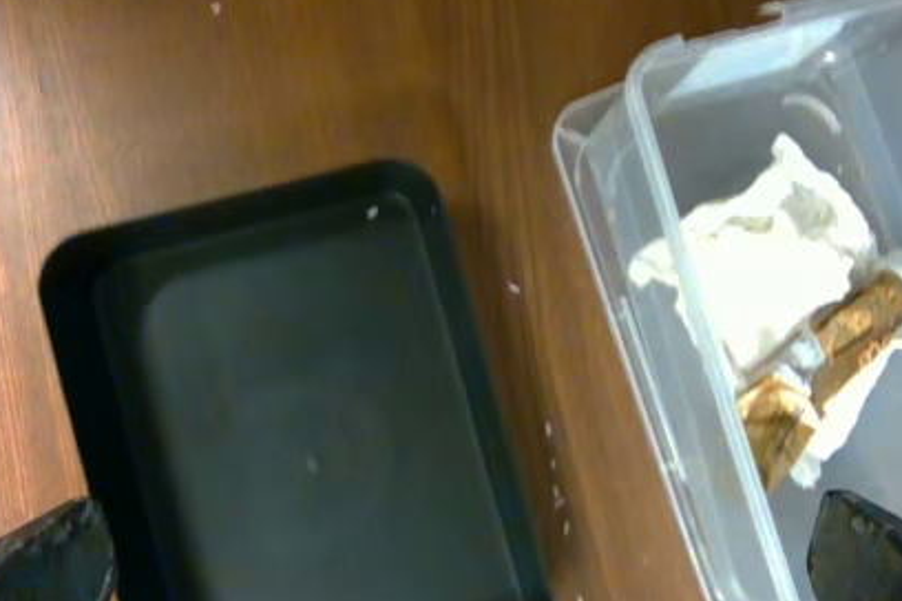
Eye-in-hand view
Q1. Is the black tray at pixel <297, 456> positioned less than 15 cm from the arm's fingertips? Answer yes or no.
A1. no

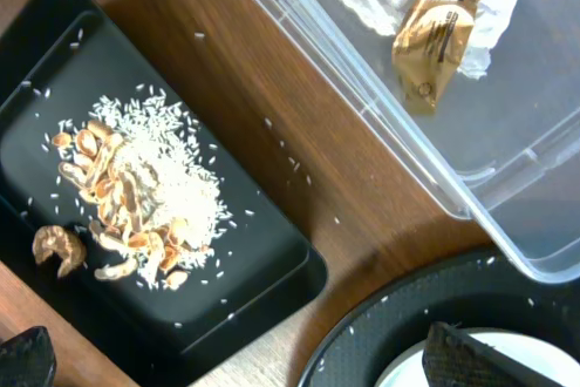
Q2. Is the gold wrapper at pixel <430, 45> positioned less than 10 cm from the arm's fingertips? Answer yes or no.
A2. no

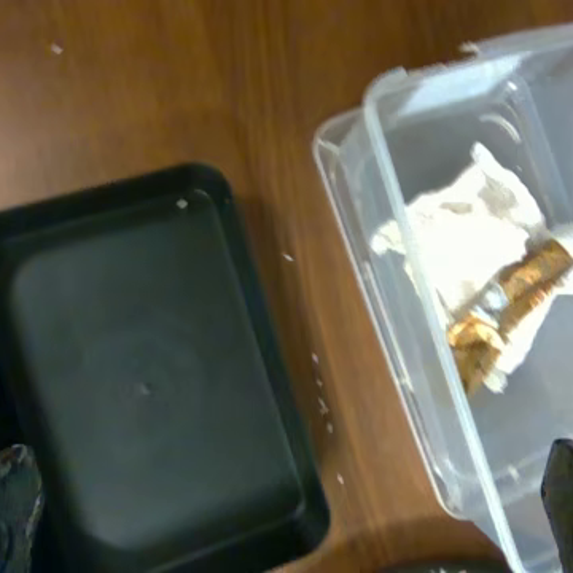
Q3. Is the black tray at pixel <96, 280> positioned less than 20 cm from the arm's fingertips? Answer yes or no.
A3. no

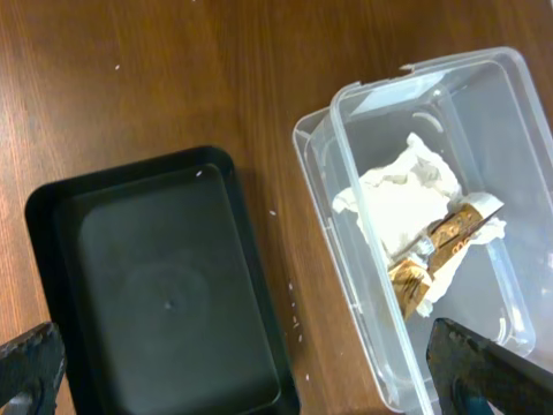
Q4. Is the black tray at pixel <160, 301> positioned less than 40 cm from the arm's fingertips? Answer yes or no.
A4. yes

